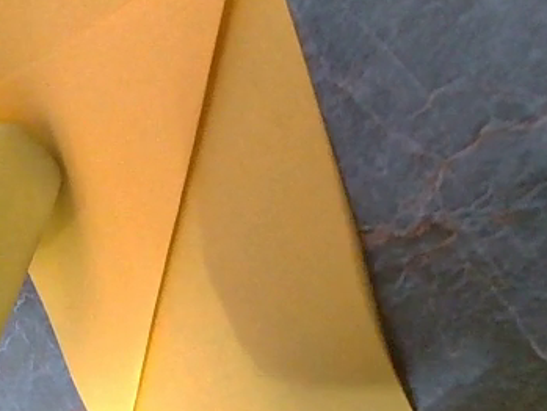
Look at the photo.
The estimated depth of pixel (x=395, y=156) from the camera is 2.8 in.
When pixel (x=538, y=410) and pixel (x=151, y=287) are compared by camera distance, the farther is pixel (x=151, y=287).
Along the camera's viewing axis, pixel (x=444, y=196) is 2.8 in out.
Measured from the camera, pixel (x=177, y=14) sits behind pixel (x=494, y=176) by 0.8 in.
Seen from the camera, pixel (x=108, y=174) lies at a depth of 4.4 in.
